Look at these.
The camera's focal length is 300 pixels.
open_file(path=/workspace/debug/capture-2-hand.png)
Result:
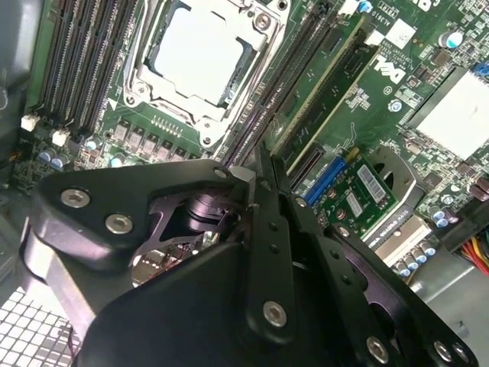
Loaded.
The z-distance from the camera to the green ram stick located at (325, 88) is 7.3 inches.
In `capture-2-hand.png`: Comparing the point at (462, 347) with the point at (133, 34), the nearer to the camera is the point at (462, 347).
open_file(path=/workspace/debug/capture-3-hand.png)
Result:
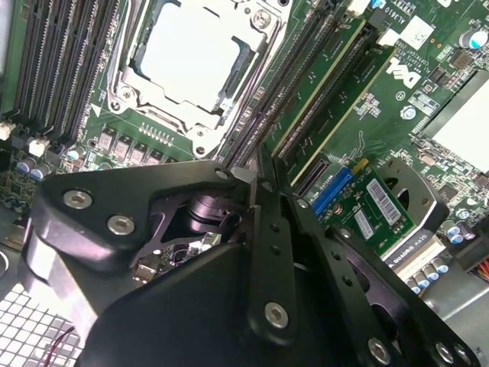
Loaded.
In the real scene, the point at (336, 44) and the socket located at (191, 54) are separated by 2.9 inches, point to point.
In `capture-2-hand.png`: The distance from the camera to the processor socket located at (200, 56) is 6.9 inches.
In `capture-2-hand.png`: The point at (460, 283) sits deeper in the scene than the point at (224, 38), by 2.0 inches.
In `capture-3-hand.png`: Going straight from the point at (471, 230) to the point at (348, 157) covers 4.0 inches.
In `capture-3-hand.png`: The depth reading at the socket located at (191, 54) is 6.1 inches.
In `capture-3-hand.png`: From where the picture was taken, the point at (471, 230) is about 8.0 inches away.
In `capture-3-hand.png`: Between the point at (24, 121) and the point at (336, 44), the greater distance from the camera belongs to the point at (24, 121).
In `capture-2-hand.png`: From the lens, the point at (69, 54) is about 7.2 inches away.
